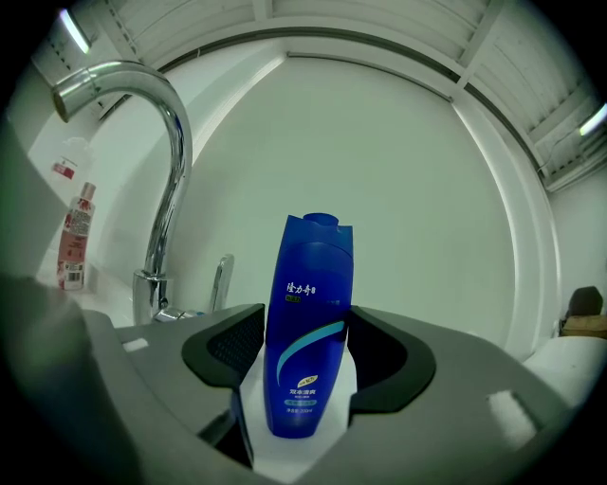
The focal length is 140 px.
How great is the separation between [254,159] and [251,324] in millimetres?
416

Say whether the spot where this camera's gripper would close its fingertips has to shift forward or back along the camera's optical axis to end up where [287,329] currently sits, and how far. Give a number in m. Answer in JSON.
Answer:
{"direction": "back", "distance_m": 0.029}

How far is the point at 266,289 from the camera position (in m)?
0.288

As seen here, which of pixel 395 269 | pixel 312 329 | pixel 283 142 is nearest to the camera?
pixel 312 329

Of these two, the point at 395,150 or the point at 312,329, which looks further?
the point at 395,150

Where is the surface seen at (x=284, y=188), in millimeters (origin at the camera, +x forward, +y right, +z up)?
(344, -53, 125)

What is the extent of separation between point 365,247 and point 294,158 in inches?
11.84

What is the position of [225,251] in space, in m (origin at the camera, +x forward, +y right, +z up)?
(0.304, -0.184, -0.031)

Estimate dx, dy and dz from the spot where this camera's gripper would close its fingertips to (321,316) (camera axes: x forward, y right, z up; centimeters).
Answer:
(-2.8, 1.7, 0.6)

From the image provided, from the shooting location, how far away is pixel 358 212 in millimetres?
333

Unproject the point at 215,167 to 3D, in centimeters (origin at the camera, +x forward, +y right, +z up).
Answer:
(36.0, -26.6, 21.1)

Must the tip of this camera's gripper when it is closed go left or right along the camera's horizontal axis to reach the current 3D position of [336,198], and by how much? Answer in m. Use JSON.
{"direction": "right", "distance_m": 0.083}

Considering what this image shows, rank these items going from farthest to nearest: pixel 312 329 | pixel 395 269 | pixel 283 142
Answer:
pixel 283 142
pixel 395 269
pixel 312 329

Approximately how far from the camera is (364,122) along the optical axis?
421 millimetres

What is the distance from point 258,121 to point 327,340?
1.993 ft

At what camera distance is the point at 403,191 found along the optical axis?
354mm

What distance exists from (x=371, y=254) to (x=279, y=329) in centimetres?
28.5

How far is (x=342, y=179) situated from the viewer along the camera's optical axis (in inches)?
13.96

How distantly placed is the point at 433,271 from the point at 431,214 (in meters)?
0.166

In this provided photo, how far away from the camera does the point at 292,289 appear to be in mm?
82

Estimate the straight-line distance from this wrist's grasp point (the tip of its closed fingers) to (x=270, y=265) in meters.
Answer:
0.204

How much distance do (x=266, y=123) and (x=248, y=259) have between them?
45.4 centimetres

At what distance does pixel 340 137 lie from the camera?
0.394 metres

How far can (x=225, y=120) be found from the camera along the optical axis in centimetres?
41.5

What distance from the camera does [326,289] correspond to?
0.267 ft

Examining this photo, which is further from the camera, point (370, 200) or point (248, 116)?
point (248, 116)
